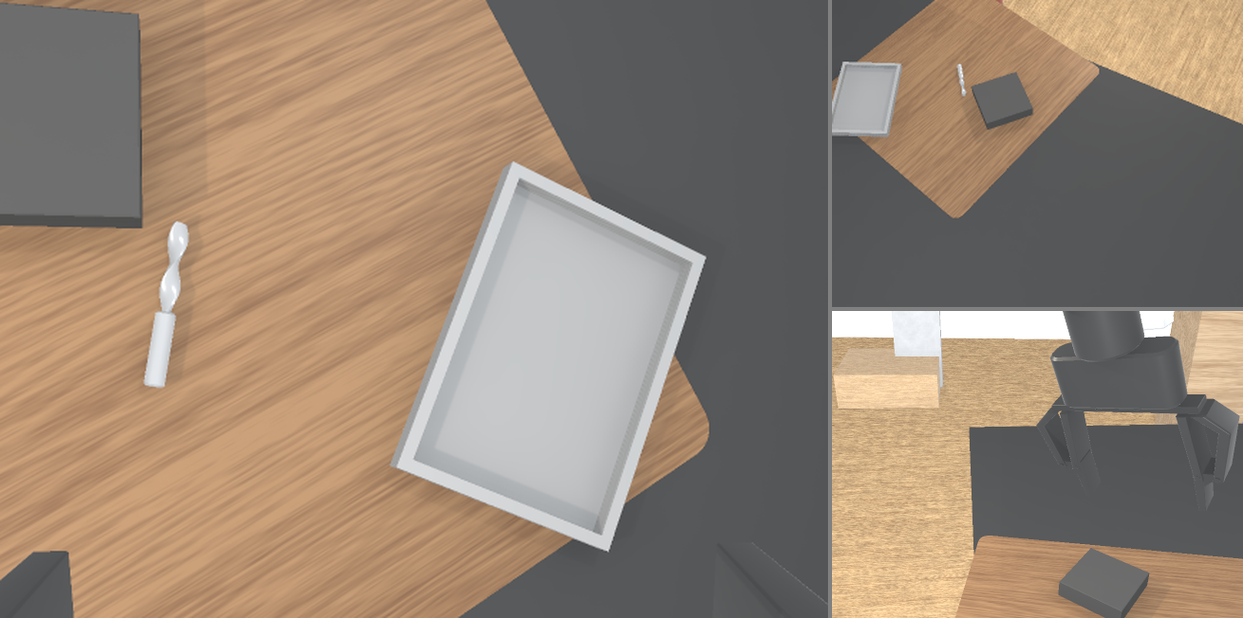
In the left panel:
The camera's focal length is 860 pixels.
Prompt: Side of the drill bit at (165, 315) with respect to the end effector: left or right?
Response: Left.

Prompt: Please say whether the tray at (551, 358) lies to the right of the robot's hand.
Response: Yes.

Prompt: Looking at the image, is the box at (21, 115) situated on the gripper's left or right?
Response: Left.

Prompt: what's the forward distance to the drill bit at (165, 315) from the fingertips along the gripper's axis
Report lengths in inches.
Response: 10.9 inches.

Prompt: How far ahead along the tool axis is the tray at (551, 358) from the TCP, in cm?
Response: 32.9 centimeters.

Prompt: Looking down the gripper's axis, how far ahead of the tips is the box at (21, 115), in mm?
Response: 267 millimeters.

